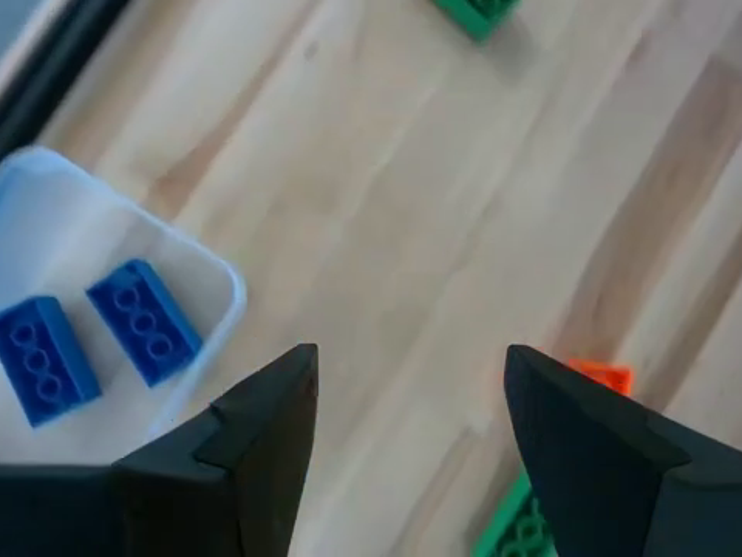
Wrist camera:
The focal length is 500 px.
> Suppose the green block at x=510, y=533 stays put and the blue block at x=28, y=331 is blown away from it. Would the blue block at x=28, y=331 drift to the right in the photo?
no
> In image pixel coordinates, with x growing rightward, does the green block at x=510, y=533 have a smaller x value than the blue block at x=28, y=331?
no
